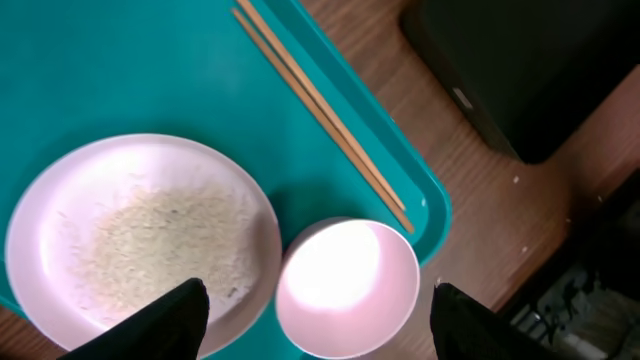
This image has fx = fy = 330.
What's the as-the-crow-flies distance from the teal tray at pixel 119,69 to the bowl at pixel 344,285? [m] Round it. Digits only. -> 0.25
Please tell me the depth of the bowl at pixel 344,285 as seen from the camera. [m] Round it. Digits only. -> 0.29
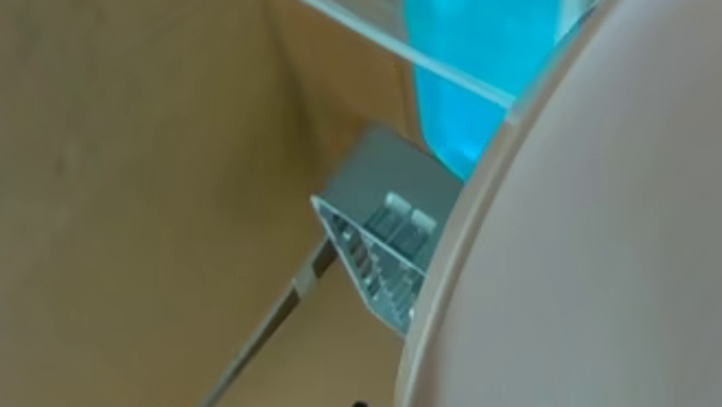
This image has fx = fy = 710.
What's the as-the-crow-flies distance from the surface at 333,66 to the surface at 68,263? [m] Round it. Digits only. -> 0.31
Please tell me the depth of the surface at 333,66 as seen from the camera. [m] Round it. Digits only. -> 0.71
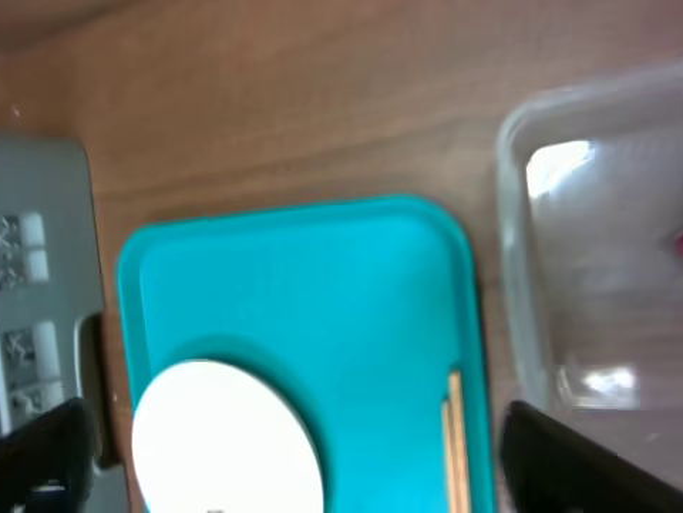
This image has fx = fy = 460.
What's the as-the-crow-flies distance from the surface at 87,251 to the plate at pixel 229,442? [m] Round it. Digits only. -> 0.23
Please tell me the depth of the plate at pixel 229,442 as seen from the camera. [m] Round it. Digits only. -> 0.38
